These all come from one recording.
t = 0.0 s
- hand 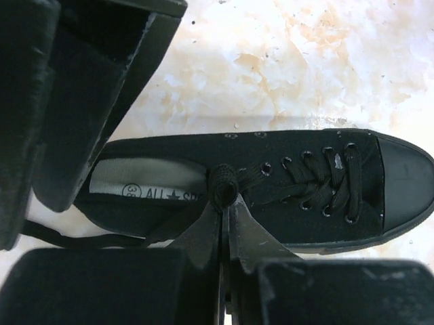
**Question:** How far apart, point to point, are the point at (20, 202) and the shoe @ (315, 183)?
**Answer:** ~15.4cm.

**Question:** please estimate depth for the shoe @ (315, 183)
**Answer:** ~18.4cm.

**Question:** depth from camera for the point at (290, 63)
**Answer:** ~24.7cm.

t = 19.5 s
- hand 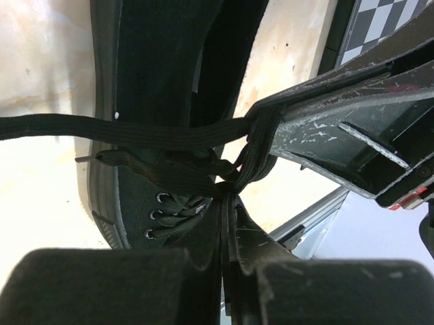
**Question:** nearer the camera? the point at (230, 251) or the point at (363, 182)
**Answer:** The point at (230, 251).

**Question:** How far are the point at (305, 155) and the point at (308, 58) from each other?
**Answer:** ~19.6cm.

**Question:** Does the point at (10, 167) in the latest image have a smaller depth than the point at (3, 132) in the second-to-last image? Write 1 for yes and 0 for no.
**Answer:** 0

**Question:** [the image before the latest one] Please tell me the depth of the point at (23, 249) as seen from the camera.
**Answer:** ~21.0cm.

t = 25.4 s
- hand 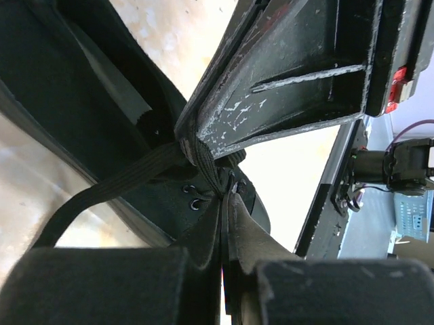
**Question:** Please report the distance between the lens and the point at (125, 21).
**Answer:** ~20.1cm.

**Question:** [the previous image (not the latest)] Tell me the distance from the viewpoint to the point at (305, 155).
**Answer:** ~13.3cm.

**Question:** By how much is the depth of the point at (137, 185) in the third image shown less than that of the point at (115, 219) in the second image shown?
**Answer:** 6.5cm.

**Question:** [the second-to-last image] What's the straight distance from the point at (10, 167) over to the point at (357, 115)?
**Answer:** ~17.6cm.

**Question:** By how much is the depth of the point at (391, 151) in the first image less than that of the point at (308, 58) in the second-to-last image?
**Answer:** 9.8cm.

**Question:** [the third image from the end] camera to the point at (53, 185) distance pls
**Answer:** ~11.1cm.

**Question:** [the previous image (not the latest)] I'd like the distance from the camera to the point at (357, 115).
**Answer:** ~12.2cm.

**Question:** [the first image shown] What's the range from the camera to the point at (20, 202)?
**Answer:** ~8.4cm.

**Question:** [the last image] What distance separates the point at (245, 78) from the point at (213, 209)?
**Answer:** ~5.4cm.

